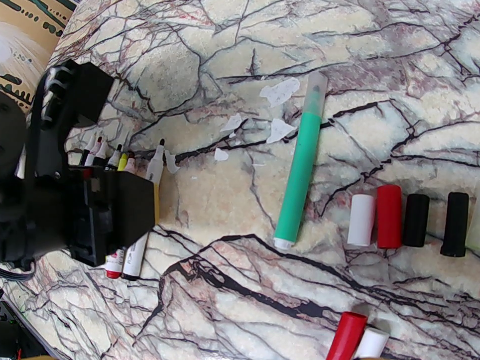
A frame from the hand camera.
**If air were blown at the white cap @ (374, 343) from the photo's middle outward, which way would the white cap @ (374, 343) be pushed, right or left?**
Right.

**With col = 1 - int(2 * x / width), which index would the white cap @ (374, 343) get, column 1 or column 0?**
Column 0.

